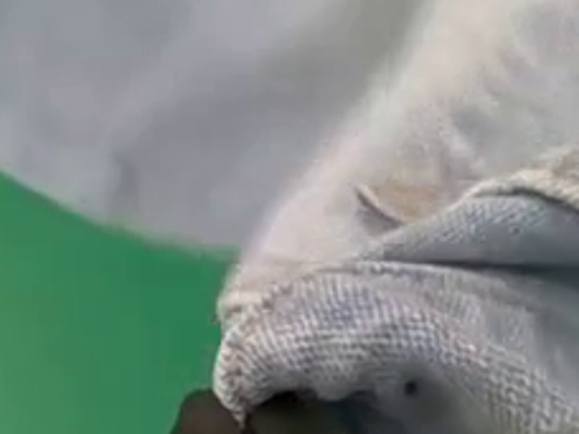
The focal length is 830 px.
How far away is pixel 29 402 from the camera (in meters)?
0.544

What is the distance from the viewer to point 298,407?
9.4 centimetres

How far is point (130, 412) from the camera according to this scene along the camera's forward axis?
0.517 m

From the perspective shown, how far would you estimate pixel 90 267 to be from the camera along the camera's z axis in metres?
0.546
